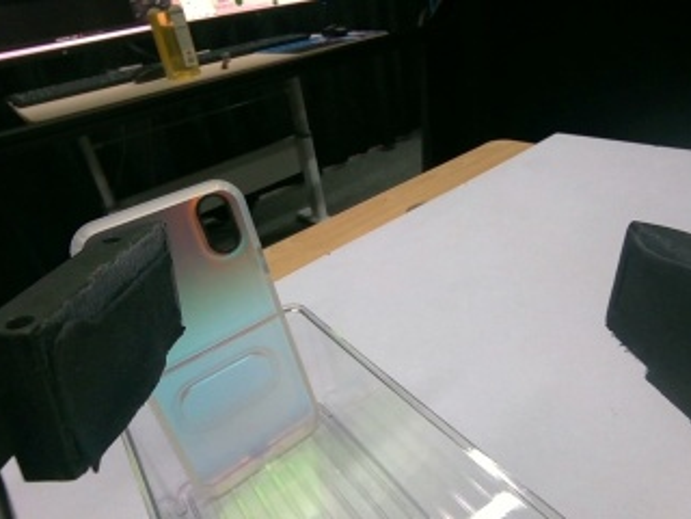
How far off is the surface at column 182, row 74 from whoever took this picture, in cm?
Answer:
116.8
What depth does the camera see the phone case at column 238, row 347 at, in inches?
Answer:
9.3
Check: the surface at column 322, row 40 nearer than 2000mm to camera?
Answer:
Yes.
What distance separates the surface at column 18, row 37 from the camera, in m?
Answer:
1.225
